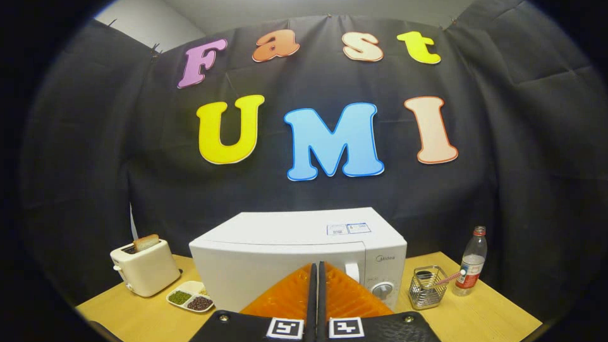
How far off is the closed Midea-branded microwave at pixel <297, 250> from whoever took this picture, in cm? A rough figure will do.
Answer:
29 centimetres
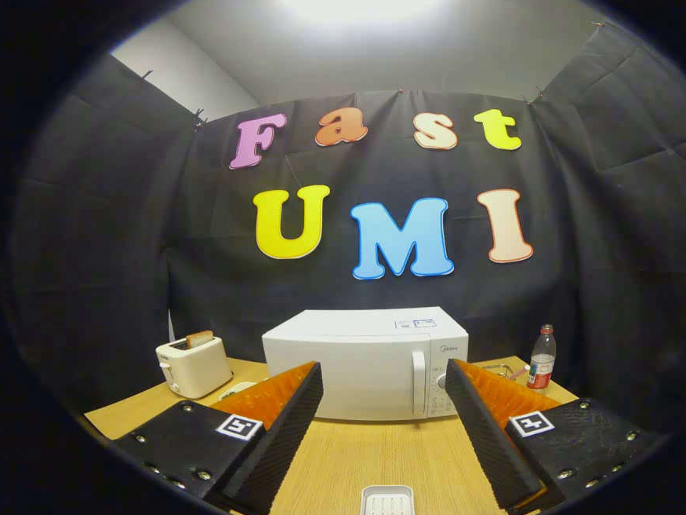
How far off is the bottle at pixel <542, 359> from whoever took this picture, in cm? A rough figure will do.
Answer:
39 centimetres
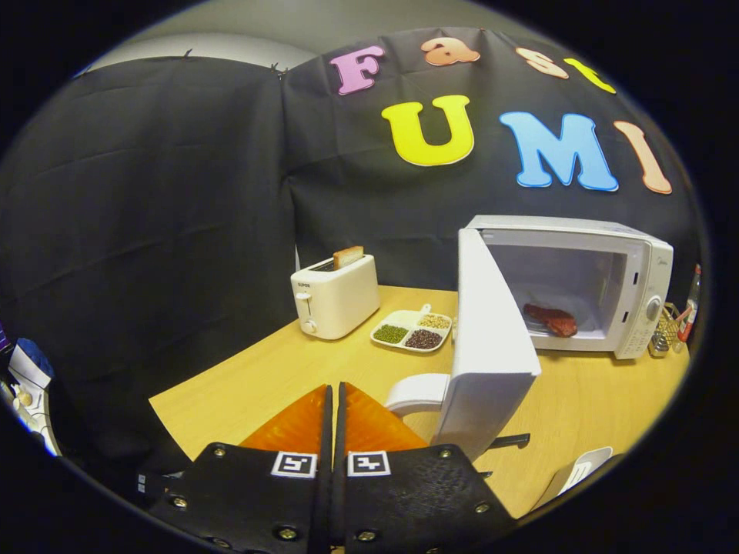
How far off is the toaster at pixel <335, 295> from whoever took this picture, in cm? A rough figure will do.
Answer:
50 centimetres
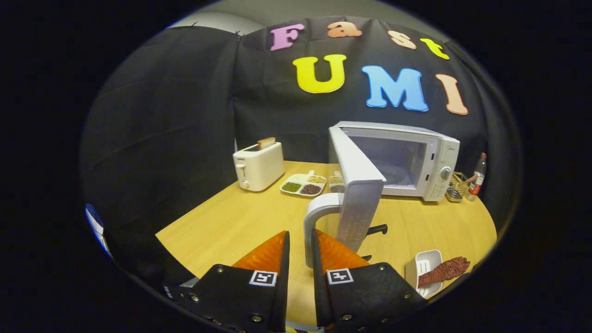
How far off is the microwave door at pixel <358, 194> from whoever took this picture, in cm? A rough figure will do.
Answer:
11 centimetres
